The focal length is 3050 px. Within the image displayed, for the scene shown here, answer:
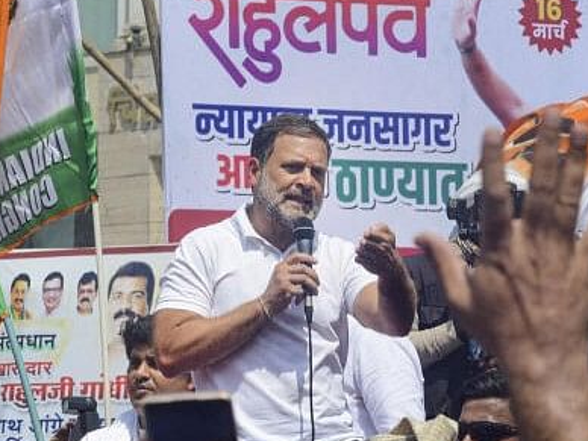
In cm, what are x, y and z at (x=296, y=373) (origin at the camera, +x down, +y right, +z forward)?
(38, 1, 749)

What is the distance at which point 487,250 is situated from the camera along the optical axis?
2979 mm

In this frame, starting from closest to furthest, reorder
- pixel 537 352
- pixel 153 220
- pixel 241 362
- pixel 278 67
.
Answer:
pixel 537 352 < pixel 241 362 < pixel 278 67 < pixel 153 220

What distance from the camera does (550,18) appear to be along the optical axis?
43.3 feet

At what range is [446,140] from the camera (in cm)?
1276

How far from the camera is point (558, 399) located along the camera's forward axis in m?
2.93

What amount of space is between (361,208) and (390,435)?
533cm

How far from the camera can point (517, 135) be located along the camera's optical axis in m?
12.0

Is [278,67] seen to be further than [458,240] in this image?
Yes

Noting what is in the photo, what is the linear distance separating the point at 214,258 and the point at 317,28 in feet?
17.1

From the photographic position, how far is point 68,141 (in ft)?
38.0

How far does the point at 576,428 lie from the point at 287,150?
16.1 ft

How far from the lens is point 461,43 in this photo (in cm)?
1290

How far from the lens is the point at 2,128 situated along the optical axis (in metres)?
11.7

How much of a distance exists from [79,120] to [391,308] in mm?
4573

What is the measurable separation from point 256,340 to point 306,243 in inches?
12.6

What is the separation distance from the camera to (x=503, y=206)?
2.92 metres

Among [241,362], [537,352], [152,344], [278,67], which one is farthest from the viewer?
[278,67]

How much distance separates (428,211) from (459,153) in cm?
32

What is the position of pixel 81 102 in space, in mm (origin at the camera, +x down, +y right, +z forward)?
(-451, -812, 11637)

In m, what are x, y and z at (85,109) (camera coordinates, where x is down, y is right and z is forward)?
(-0.42, -0.80, 11.67)

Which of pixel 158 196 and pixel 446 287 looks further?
pixel 158 196

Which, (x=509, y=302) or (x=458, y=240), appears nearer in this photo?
(x=509, y=302)
